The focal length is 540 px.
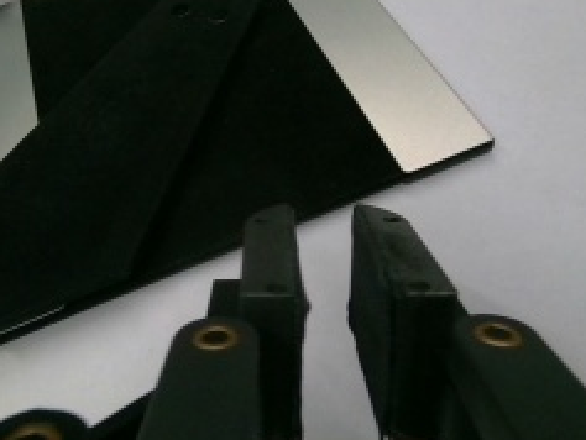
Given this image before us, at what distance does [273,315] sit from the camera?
7.5 cm

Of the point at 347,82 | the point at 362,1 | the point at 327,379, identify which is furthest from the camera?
the point at 362,1

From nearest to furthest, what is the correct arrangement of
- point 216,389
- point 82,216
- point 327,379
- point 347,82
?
point 216,389, point 327,379, point 82,216, point 347,82

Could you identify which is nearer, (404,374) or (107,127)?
(404,374)

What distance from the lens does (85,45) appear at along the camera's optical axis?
8.21 inches

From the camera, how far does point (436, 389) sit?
0.078 metres

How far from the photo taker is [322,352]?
139 millimetres

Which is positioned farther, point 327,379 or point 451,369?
point 327,379

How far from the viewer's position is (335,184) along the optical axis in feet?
0.532

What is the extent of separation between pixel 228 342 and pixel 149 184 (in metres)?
0.106

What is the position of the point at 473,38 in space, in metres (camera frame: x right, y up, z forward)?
(0.063, 0.064, 0.190)

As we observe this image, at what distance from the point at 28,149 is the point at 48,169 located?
0.014 m

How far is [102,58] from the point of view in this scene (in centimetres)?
20.0

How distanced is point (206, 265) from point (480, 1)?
5.57 inches

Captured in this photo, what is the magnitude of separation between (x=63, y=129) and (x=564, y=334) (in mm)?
166

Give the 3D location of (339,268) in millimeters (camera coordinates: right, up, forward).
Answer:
(12, -13, 145)

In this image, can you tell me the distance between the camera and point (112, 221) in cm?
16.0

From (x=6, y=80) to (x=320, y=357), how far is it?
164mm

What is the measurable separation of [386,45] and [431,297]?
0.454 ft

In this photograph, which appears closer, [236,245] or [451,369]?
[451,369]

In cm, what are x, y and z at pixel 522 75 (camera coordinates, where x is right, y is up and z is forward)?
(7.6, 4.8, 17.9)

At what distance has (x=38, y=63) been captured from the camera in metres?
0.207

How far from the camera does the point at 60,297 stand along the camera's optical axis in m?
0.147
